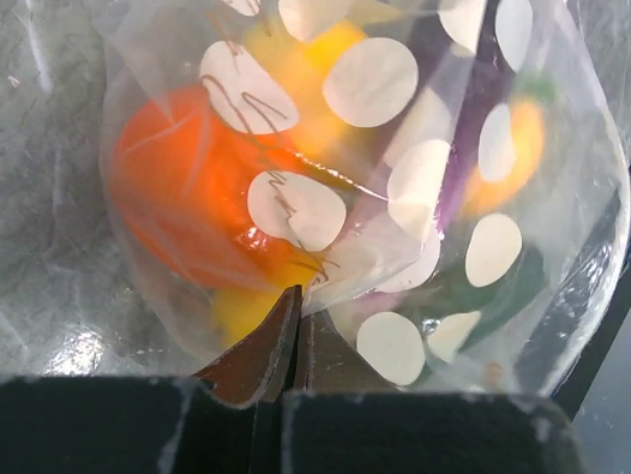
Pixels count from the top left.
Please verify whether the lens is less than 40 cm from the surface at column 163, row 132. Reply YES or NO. YES
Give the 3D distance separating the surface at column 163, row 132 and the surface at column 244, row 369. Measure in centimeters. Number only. 11.0
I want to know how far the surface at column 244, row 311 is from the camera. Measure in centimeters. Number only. 15.9
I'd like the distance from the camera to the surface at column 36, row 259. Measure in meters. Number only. 0.186
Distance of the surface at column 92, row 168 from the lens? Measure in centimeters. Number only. 19.3
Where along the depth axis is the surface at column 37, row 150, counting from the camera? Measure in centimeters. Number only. 18.1
